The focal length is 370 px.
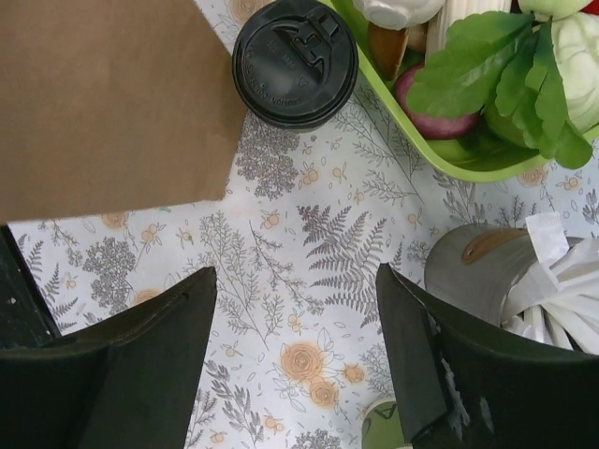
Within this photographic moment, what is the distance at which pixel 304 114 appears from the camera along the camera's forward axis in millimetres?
253

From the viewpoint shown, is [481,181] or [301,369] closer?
[481,181]

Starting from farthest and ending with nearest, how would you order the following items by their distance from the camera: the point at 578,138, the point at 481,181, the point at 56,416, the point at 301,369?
1. the point at 301,369
2. the point at 481,181
3. the point at 578,138
4. the point at 56,416

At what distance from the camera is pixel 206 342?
0.135 metres

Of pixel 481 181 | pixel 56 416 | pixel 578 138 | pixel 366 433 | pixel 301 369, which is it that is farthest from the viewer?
pixel 301 369

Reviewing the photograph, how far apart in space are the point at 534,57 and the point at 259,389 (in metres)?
0.378

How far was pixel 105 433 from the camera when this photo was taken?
6.9 centimetres

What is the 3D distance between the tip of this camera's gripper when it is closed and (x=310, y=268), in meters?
0.232

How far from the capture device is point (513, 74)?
0.242 m

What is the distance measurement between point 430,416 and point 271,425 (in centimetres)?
35.6

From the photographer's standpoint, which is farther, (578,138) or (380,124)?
(380,124)

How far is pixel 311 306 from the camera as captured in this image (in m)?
0.383

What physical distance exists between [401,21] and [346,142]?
13.4 centimetres

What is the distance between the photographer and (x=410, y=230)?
370mm

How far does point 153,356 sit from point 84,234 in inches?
14.30

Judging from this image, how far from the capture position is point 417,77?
0.251m

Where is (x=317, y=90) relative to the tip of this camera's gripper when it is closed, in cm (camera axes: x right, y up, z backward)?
(1.4, 11.4, -10.2)

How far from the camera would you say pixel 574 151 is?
0.230 meters

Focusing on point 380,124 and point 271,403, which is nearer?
point 380,124

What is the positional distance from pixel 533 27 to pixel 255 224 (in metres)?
0.277

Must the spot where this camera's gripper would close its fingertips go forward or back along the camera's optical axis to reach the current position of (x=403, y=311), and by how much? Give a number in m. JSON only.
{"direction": "back", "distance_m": 0.037}

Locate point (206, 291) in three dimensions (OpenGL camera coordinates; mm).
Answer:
(-34, -23, -134)

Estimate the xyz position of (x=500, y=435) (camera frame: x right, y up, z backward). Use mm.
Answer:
(35, -36, -63)

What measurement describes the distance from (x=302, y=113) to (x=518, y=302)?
0.178 meters

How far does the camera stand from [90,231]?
0.391m

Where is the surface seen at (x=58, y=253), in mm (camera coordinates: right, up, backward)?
(-262, -27, -396)

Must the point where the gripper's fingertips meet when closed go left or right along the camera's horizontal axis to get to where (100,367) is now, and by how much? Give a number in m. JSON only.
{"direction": "left", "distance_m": 0.034}
